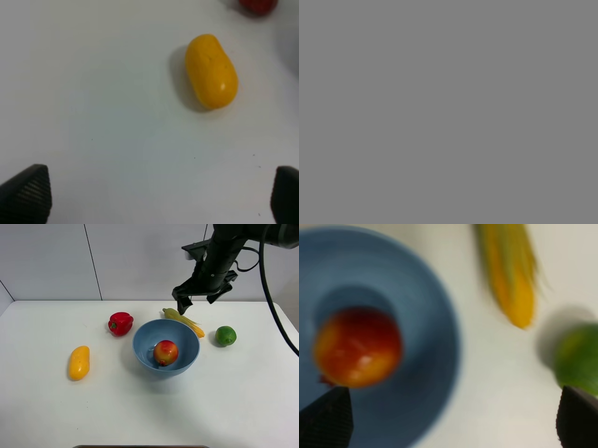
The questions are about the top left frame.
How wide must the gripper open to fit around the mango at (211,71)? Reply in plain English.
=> It measures about 5.9 cm.
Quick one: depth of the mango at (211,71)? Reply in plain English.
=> 35.9 cm.
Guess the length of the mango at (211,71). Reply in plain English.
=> It comes to about 10.2 cm.
